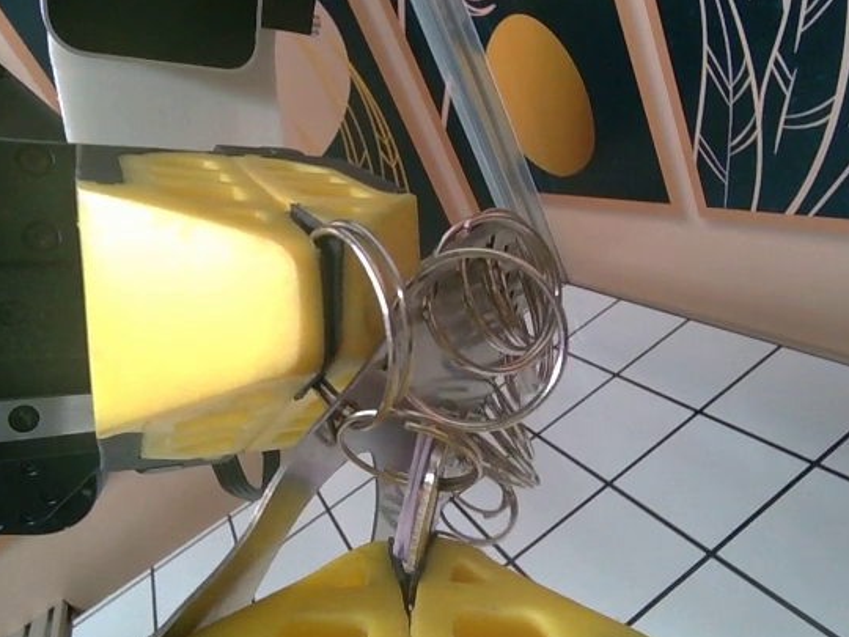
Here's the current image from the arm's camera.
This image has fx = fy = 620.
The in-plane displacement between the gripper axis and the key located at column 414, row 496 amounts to 0 millimeters to the right and 16 millimeters up.
